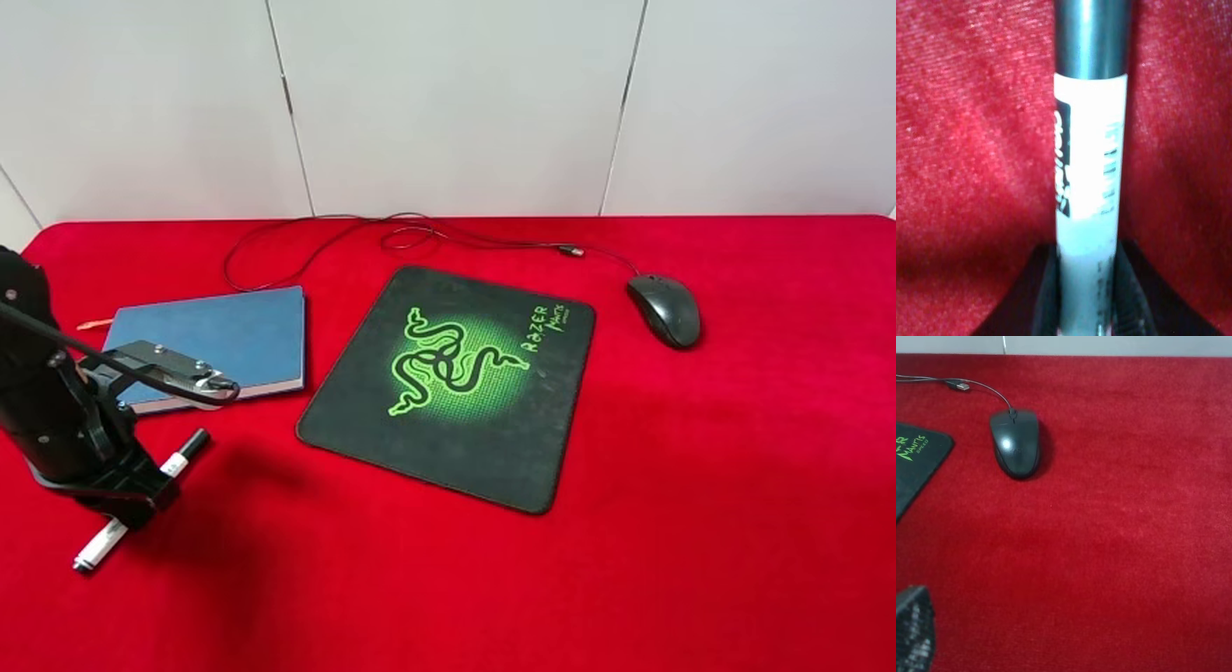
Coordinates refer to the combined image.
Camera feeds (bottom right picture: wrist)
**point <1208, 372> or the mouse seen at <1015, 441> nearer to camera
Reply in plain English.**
Point <1208, 372> and the mouse seen at <1015, 441> differ in depth, and the closer of them is the mouse seen at <1015, 441>.

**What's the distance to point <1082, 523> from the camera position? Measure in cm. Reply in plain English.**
Point <1082, 523> lies at roughly 44.5 cm from the camera.

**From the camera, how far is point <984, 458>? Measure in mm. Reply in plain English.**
Relative to the camera, point <984, 458> sits at a depth of 509 mm.

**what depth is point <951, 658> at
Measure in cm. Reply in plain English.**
From the viewpoint of this photo, point <951, 658> is 36.0 cm away.

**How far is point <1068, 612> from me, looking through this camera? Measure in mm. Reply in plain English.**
Measured from the camera, point <1068, 612> is 382 mm away.

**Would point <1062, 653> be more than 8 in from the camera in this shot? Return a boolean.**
true

